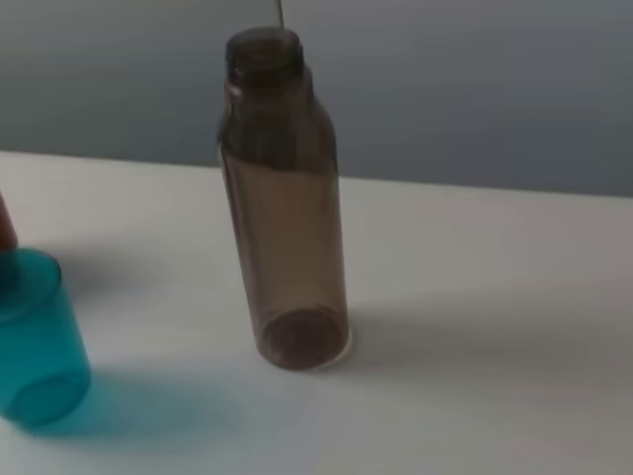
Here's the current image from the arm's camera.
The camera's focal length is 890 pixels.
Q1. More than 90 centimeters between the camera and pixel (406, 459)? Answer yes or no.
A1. no

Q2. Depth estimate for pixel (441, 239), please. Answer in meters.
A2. 0.623 meters

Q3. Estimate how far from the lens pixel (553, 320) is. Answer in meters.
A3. 0.558 meters

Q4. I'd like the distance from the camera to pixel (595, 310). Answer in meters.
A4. 0.562 meters

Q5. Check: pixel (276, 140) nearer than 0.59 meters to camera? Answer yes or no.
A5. yes

